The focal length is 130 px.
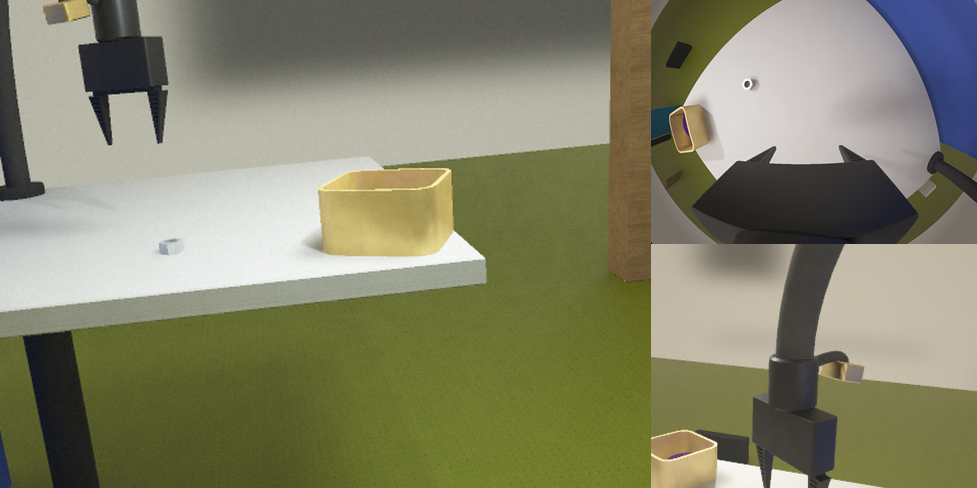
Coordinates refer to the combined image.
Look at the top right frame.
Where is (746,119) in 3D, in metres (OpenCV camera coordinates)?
(-0.164, -0.007, 0.281)

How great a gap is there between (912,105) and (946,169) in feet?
0.867

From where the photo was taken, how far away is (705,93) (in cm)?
26.7

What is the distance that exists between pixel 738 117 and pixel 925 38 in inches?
23.53

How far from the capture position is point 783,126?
28.4 cm

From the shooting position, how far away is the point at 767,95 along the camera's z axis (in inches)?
10.65

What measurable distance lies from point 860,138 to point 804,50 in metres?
0.244

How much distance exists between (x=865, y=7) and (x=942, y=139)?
2.129 feet

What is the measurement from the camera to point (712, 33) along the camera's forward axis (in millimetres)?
770

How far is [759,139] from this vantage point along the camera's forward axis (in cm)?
29.0

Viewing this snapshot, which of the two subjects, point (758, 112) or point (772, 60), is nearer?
point (772, 60)

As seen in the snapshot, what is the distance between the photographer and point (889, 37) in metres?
0.238

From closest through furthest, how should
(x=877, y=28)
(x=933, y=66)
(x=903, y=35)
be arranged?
1. (x=877, y=28)
2. (x=933, y=66)
3. (x=903, y=35)

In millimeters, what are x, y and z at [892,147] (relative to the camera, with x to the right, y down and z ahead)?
(213, 70, 294)

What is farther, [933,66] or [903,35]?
[903,35]

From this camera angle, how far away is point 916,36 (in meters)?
0.247

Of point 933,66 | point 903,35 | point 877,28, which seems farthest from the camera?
point 903,35

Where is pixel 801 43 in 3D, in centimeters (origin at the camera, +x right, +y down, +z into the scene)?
(-2.9, -17.8, 24.8)

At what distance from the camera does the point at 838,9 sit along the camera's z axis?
8.91 inches

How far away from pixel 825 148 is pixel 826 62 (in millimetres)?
198

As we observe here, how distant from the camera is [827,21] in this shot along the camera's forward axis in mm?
235
